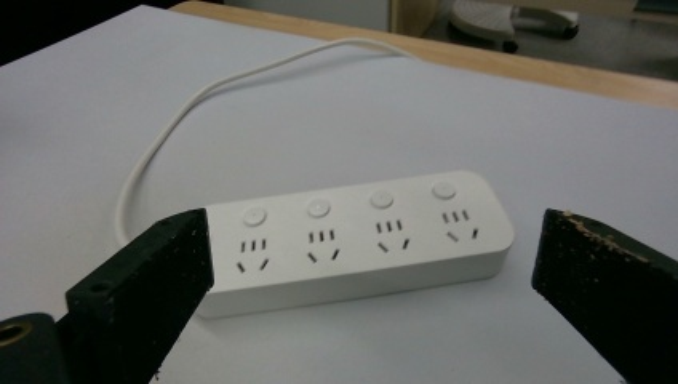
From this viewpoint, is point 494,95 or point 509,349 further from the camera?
point 494,95

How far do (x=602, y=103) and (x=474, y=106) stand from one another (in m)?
0.12

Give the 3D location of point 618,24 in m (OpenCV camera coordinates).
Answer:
(1.413, -0.848, 1.737)

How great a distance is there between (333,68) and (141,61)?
0.26 metres

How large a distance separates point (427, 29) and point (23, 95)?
178.9cm

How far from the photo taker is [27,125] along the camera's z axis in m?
0.37

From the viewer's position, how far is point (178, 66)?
0.44m

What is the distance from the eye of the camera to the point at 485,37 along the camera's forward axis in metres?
1.59

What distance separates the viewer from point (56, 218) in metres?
0.28

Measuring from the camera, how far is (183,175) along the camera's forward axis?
30.0 cm

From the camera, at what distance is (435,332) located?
0.650 feet

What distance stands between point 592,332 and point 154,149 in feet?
1.12

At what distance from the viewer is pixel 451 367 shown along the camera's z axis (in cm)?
18.5

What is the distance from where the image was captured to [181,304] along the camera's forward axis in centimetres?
7.8

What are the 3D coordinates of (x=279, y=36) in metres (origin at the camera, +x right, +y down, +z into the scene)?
(-0.081, -0.217, 0.478)

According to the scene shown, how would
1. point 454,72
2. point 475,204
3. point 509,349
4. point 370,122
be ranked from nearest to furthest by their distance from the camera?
point 509,349
point 475,204
point 370,122
point 454,72

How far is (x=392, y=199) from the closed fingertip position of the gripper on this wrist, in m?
0.12

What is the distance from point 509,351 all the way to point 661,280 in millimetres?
150

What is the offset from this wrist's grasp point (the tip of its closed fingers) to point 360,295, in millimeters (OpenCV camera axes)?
(5, 54, 99)

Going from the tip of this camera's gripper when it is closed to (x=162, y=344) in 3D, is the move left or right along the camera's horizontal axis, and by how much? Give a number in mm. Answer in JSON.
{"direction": "left", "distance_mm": 45}

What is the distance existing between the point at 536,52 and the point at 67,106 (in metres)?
1.83

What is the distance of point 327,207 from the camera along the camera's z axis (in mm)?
224

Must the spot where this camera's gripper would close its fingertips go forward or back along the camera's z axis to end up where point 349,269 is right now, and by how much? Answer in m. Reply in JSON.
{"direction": "forward", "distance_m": 0.083}

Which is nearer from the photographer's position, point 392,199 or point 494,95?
point 392,199

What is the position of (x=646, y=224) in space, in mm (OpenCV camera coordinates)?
(211, 22, 235)

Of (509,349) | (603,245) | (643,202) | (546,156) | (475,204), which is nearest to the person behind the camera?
(603,245)

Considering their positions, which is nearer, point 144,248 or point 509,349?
point 144,248
